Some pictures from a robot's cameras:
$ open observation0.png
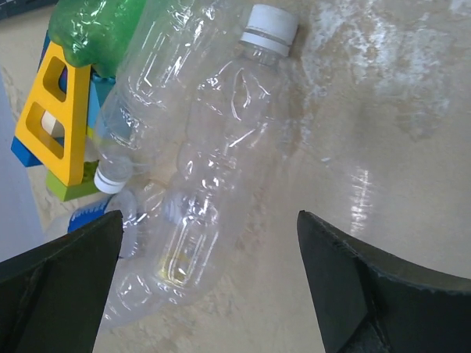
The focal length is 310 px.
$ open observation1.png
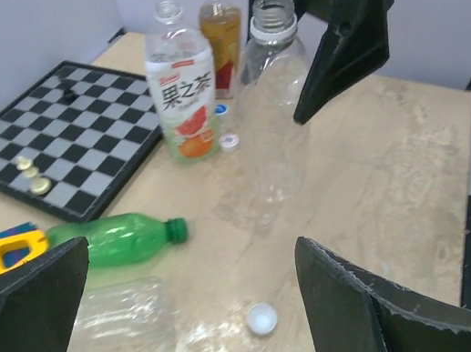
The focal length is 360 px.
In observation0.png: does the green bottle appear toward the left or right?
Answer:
left
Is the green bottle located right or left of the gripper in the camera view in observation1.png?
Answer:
left
